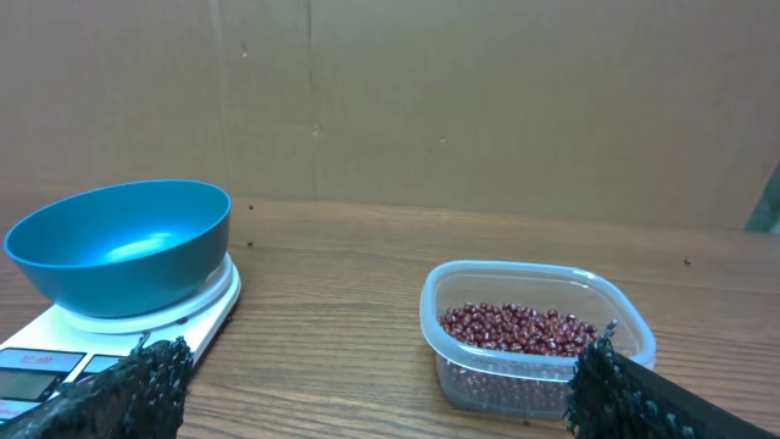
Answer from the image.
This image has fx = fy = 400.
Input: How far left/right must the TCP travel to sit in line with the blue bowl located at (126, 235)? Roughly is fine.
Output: 27 cm left
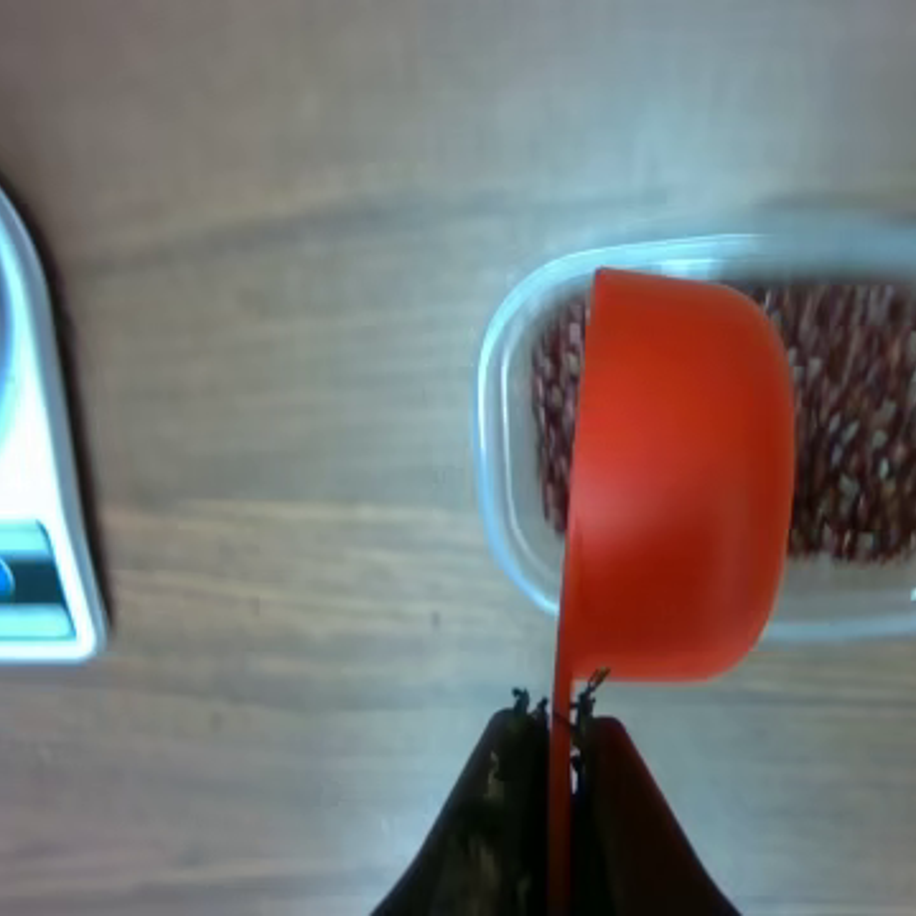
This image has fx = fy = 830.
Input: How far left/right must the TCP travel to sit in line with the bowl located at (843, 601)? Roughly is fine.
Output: 8 cm right
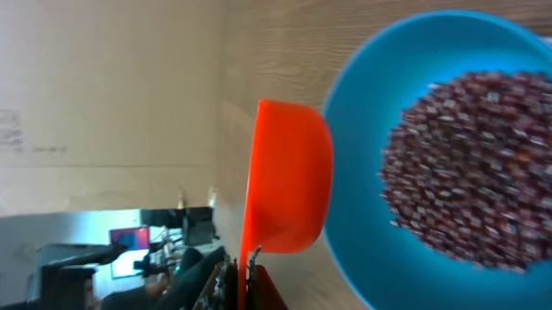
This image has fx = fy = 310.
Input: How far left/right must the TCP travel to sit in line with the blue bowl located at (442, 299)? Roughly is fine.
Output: 11 cm right
